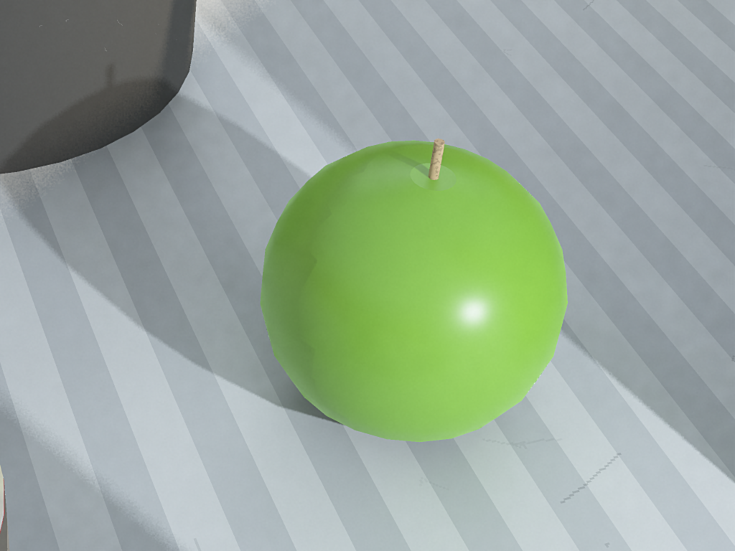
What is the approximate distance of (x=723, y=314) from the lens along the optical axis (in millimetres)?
420

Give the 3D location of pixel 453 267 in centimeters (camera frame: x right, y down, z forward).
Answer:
(2.0, -0.2, 31.9)

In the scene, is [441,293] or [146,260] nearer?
[441,293]

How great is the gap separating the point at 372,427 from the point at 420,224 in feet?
0.17

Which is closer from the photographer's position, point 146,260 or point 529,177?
point 146,260

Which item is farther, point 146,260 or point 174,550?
point 146,260

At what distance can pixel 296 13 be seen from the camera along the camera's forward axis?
53.0 cm

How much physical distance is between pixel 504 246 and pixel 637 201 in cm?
14.7

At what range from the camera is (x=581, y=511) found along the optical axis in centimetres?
35.3

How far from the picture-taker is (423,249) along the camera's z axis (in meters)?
0.32

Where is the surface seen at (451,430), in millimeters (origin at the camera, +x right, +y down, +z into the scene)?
(20, 38, 339)

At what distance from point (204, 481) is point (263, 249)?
9.4cm

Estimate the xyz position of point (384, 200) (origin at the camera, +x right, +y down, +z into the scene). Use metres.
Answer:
(0.004, -0.018, 0.327)

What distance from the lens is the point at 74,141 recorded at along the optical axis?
43.9 cm

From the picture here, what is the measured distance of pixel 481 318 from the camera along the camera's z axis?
32.1 centimetres

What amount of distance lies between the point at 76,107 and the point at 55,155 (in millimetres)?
18

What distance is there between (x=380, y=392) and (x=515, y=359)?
0.03 metres

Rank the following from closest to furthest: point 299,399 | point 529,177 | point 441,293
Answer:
1. point 441,293
2. point 299,399
3. point 529,177

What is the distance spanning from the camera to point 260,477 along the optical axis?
13.75 inches

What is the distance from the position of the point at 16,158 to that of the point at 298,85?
10.8 centimetres

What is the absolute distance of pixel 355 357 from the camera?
32.3 centimetres

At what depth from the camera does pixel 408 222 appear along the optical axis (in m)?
0.32

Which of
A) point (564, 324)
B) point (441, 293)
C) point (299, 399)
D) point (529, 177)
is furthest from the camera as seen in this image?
point (529, 177)
